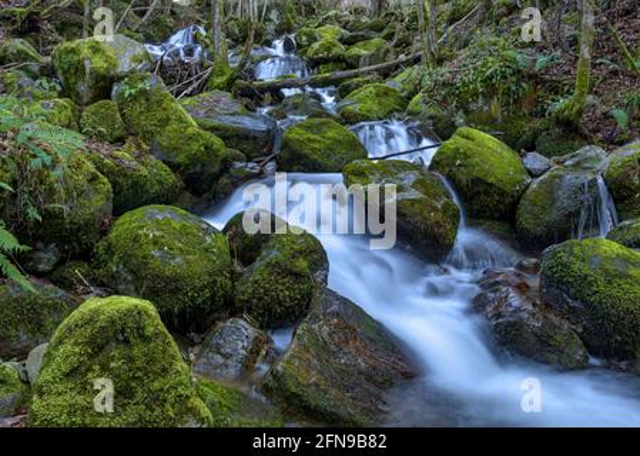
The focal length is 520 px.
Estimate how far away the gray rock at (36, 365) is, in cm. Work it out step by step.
Edges: (45, 342), (31, 385)
Actual size: about 30.8 cm
Apparent size = sqrt((45 - 31)^2 + (385 - 342)^2) = 45 px
Depth = focal length * actual size / apparent size = 520 * 30.8 / 45 = 355.9 cm
